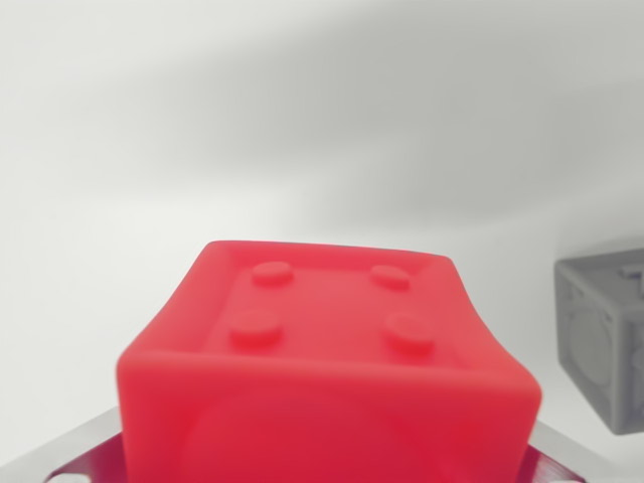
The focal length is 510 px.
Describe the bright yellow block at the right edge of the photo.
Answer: The block at the right edge is grey, not yellow.
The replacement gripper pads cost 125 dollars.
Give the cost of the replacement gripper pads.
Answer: 125 dollars
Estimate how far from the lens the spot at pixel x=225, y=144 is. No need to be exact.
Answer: 22 centimeters.
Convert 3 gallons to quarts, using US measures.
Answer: 3 US gallons is 12 quarts.
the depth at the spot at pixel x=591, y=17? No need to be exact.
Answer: 20 centimeters.
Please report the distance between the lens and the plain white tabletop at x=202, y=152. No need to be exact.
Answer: 22 centimeters.
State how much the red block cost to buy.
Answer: Can't tell from the photo
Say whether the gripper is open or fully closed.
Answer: Not fully closed; fingers apart
